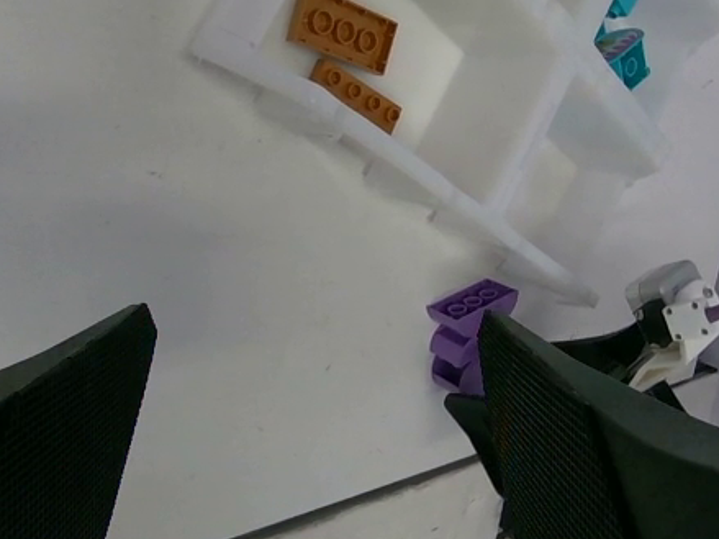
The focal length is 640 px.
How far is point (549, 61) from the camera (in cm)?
36.9
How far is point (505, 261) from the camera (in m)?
0.503
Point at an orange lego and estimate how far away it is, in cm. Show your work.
Location: (341, 27)
Opposite edges: (329, 58), (353, 2)
Size in the image = sqrt((353 - 329)**2 + (58 - 2)**2) = 61 px
Physical size ~ 3.5 cm
Distance = focal length * physical size / size in the image = 640 * 3.5 / 61 = 36.7 cm
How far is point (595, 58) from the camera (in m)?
0.383
